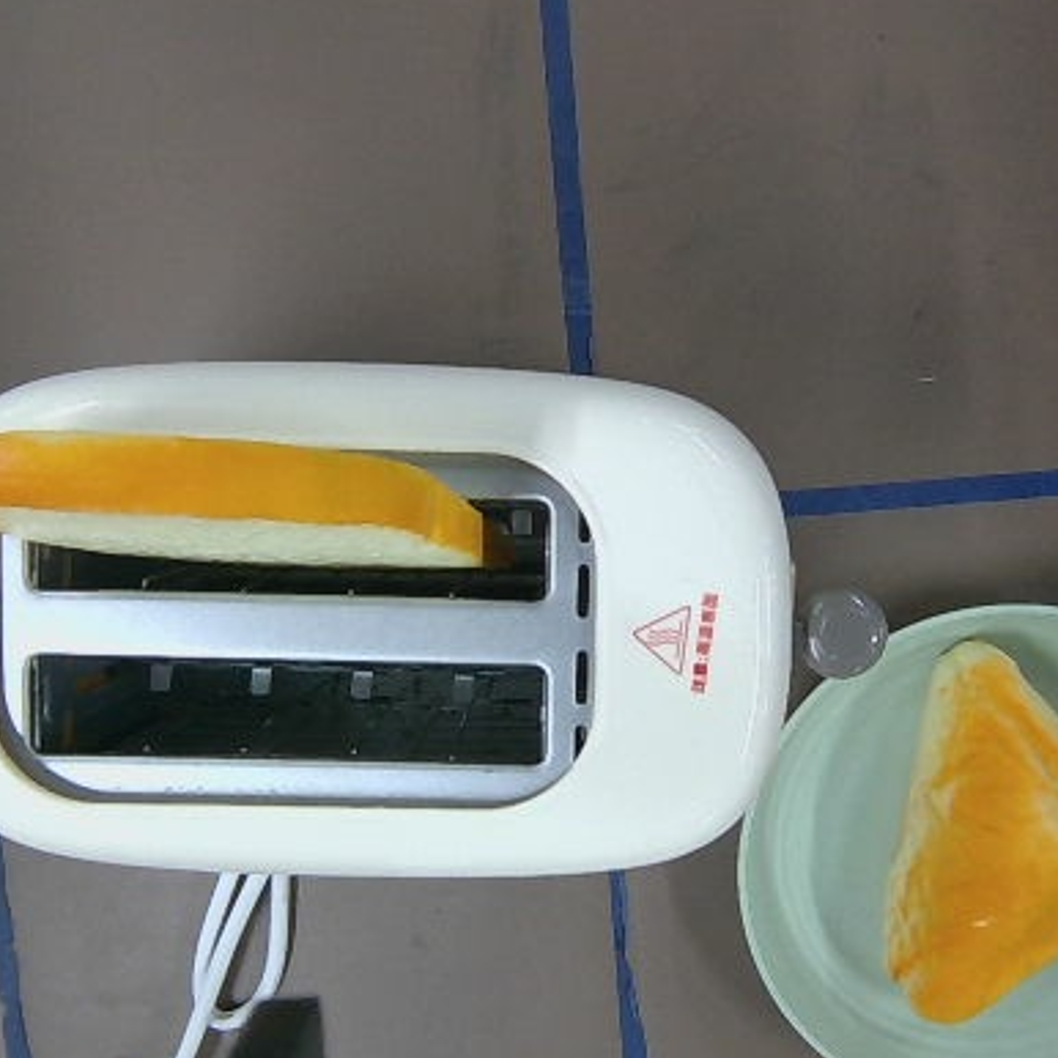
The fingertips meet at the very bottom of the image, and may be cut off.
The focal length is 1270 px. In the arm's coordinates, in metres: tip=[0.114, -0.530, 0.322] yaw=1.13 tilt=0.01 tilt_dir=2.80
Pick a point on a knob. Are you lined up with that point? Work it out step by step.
Knob: at (842, 629)
Going straight down, the gripper lands at: (659, 736)
Error right in the image ≈ 0.050 m
Error up in the image ≈ 0.023 m
Image right, in the arm's axes = (cos(yaw), sin(yaw)) = (cos(1.13), sin(1.13)) = (0.427, 0.904)
Image up, in the arm's axes = (-sin(yaw), cos(yaw)) = (-0.904, 0.427)
Move = error right · image right + error up · image up = 0.050 · (0.427, 0.904) + 0.023 · (-0.904, 0.427) = (0.001, 0.055) m
Goal = tip + move = (0.114, -0.530) + (0.001, 0.055) = (0.115, -0.475) m
Distance to move = √(0.001² + 0.055²) = 0.055 m
Lined up (within 0.02 m)? 0.055 ≥ 0.02, so no
